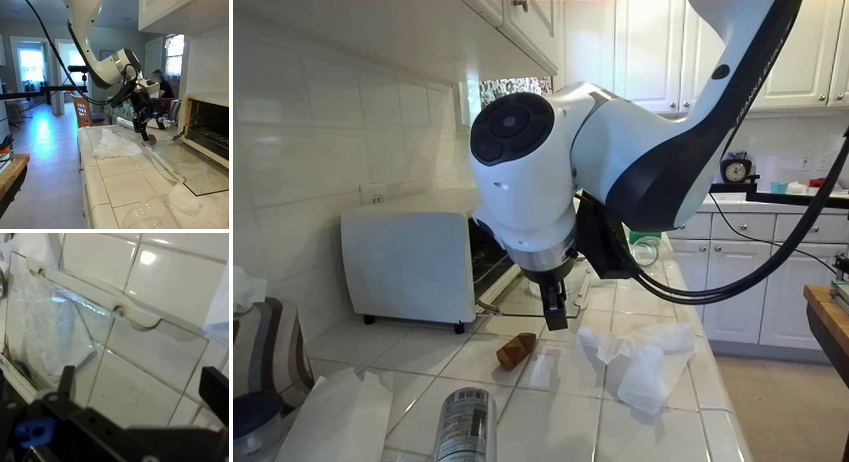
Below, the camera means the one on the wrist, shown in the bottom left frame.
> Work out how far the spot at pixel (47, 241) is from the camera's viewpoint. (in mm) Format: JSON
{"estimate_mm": 299}
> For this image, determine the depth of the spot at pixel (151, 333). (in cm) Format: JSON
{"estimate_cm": 23.1}
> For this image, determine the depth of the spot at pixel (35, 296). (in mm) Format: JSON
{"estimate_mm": 301}
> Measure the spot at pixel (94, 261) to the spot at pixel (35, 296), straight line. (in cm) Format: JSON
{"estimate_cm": 9.4}
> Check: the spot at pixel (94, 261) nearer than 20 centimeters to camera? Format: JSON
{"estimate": false}
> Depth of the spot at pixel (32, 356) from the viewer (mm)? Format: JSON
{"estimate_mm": 361}
